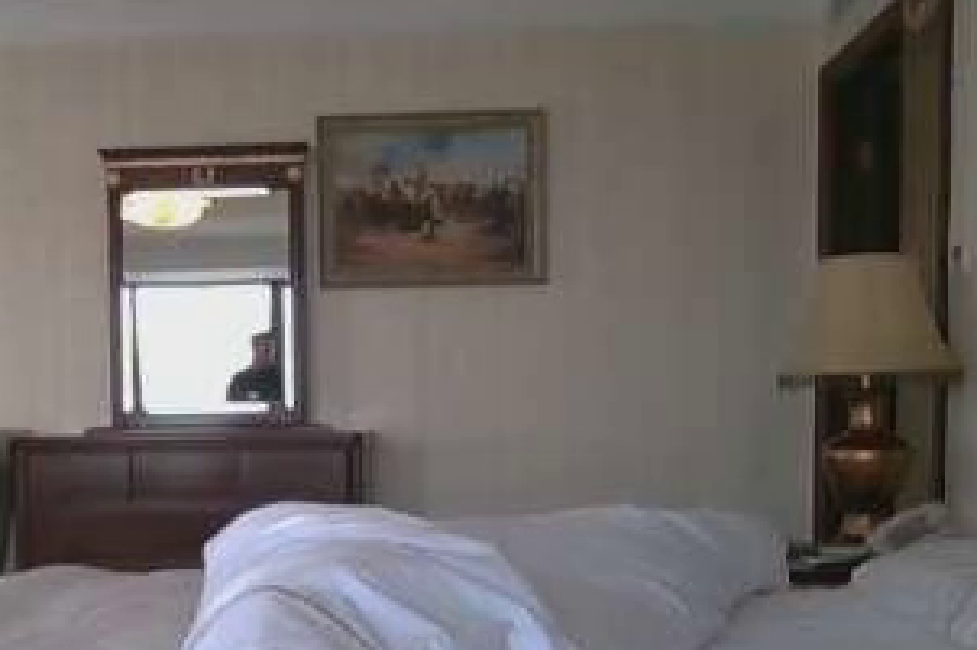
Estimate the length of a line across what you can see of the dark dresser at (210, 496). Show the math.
True span ~ 109.2 cm
Endpoints: (18, 503), (364, 491)
Apparent span = sqrt((364 - 18)**2 + (503 - 491)**2) = 346 px
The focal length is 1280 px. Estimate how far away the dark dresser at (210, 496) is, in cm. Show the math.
Distance from the camera = focal length * true span / apparent span = 1280 * 109.2 / 346 = 404.0 cm
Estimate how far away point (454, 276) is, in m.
4.308
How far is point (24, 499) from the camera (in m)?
4.026
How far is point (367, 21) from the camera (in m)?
4.269
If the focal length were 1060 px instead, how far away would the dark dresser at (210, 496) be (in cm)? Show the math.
Distance from the camera = focal length * true span / apparent span = 1060 * 109.2 / 346 = 334.5 cm
